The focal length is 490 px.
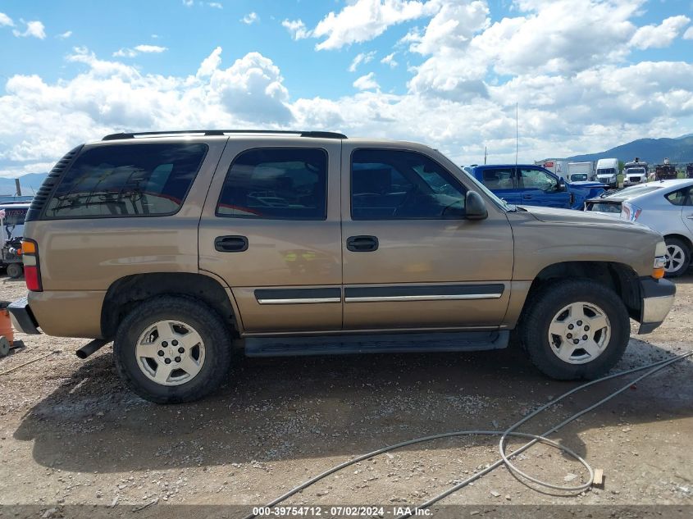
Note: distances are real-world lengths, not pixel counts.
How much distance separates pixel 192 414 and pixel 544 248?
2.88 m

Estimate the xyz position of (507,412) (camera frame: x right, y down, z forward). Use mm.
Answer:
(1132, 1075, 3422)

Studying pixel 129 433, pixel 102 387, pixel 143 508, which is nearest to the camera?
pixel 143 508

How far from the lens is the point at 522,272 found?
3.65 meters

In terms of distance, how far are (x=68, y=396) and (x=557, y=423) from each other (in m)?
3.68

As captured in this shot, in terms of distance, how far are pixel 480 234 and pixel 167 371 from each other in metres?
2.53

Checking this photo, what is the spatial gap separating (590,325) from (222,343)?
2828mm

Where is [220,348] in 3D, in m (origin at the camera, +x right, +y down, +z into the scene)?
(-0.93, 0.66, 3.58)

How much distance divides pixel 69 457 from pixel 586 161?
160 feet

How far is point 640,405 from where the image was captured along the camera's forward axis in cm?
351

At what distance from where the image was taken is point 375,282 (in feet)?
11.7

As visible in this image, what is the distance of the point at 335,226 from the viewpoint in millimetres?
3525

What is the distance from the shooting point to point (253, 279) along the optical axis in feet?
11.4

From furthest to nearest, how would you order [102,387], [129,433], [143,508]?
[102,387]
[129,433]
[143,508]

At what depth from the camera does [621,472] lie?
271cm

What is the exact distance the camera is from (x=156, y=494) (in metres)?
2.63

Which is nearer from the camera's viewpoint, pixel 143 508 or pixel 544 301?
pixel 143 508

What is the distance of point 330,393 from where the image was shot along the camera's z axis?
12.5 feet

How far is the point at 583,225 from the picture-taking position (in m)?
3.72

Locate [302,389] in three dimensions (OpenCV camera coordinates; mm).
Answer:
(-353, 1039, 3871)

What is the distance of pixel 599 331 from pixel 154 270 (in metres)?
3.43

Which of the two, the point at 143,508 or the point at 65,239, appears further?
the point at 65,239
